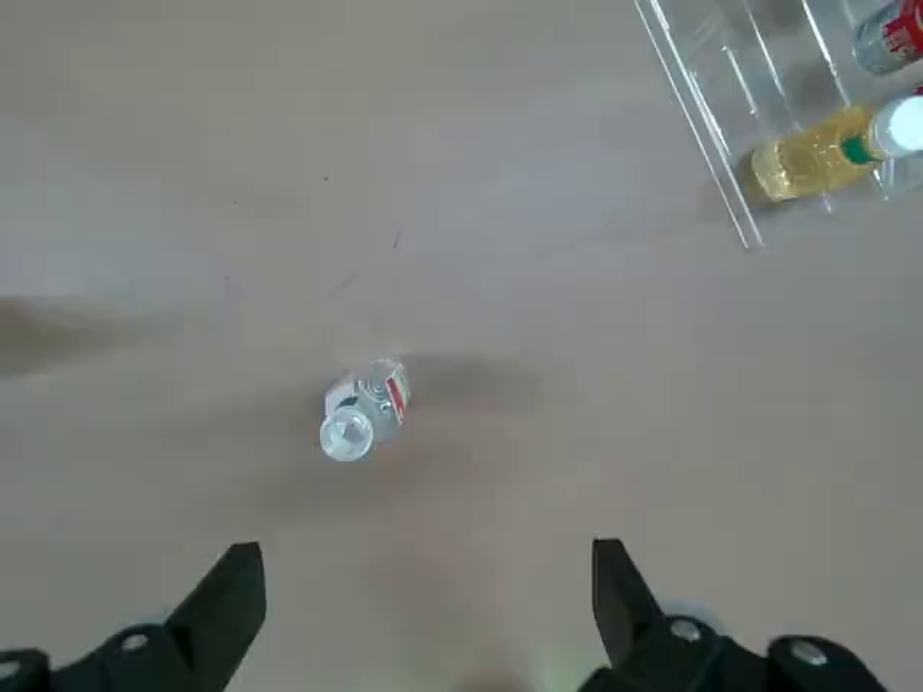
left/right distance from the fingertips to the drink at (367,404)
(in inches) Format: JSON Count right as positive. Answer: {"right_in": -2.9}
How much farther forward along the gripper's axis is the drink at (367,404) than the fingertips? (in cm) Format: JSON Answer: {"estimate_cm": 30.7}
